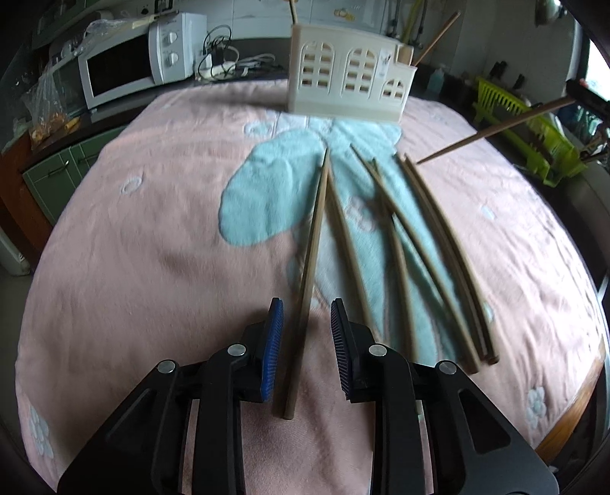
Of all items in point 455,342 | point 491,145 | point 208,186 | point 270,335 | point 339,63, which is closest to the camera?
point 270,335

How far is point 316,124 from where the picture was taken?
0.290 metres

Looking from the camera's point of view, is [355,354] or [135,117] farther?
[135,117]

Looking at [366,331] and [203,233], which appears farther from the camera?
[203,233]

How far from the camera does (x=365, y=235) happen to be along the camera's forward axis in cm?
17.6

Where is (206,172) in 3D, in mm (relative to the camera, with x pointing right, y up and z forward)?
(-96, 71, 203)

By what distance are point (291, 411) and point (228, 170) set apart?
202 millimetres

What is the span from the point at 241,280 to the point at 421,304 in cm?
12.0

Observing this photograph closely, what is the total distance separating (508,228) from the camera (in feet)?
0.681

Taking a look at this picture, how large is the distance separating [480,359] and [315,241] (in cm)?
14.9

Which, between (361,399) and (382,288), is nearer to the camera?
(361,399)

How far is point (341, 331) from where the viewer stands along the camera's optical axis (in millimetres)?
89

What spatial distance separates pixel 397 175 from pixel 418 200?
3.8 centimetres

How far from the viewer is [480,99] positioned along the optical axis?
1.848 feet

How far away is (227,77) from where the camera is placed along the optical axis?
53.9cm

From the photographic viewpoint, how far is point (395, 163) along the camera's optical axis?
247 millimetres

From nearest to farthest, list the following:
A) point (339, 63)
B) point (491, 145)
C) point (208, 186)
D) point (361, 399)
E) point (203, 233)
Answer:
point (361, 399) → point (203, 233) → point (208, 186) → point (339, 63) → point (491, 145)

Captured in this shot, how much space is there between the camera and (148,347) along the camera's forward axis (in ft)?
0.344

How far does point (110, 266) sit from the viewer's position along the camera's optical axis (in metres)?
0.131

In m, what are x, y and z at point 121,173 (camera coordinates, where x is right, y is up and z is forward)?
(-0.215, 0.084, 0.198)

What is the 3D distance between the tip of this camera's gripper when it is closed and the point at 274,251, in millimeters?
47

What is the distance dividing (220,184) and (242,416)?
0.585ft

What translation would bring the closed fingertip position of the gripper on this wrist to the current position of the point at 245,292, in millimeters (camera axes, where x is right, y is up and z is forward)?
(-37, 7, 6)

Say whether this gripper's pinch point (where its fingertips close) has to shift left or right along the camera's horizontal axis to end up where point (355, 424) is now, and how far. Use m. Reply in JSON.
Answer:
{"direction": "right", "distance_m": 0.025}

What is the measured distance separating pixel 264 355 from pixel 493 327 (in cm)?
17.4

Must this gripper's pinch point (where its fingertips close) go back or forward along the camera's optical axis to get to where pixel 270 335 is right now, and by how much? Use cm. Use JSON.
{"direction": "back", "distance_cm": 4.7}

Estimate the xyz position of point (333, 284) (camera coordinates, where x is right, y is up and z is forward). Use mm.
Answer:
(16, -25, 148)
